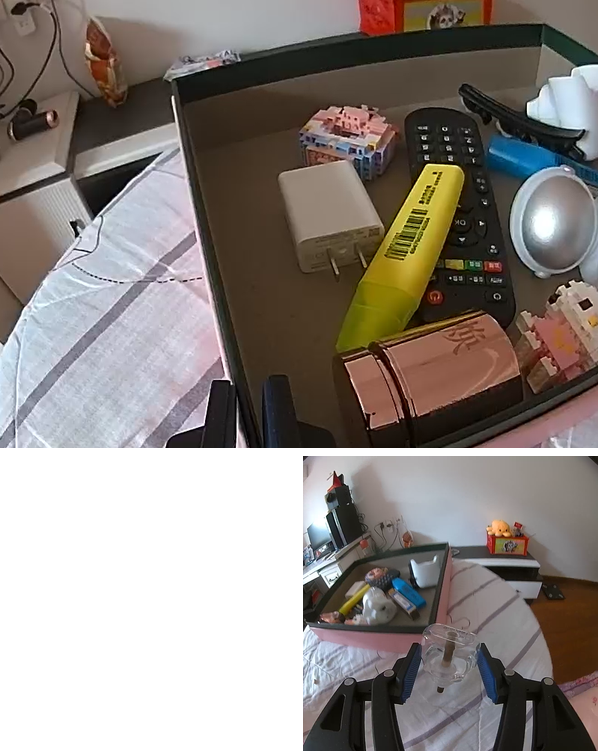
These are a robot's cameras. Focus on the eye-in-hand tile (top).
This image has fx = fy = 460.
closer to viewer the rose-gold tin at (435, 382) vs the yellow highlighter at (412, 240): the rose-gold tin
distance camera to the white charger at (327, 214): 19.8 cm
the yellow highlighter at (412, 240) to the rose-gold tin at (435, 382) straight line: 7.5 cm
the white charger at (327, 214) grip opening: 3.9 cm
